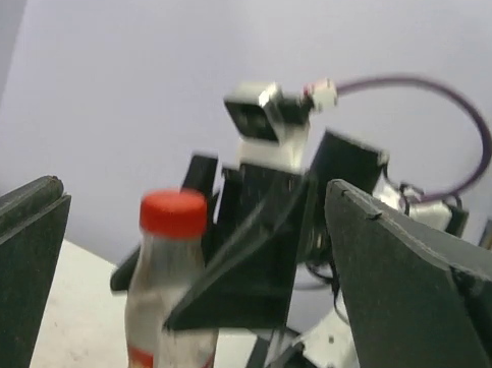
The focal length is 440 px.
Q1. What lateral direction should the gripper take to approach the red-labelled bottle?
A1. left

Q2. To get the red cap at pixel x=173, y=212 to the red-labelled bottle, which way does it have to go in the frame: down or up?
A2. down

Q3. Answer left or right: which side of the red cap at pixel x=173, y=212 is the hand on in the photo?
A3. right

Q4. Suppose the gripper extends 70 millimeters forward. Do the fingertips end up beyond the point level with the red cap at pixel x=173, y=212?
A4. yes

